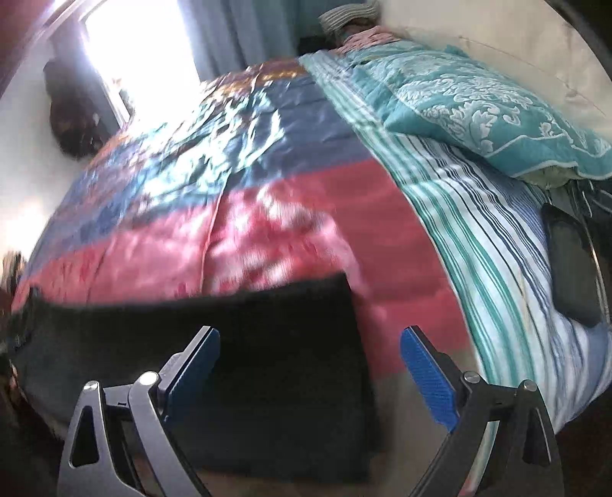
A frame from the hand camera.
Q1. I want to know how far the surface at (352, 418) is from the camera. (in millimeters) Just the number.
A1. 115

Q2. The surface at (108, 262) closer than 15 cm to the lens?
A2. No

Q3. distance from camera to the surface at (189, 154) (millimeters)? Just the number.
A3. 404

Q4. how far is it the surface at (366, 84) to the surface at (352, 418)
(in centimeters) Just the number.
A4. 62.8

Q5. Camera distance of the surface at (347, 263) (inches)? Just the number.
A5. 7.3

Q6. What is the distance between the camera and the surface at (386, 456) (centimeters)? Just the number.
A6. 10.2

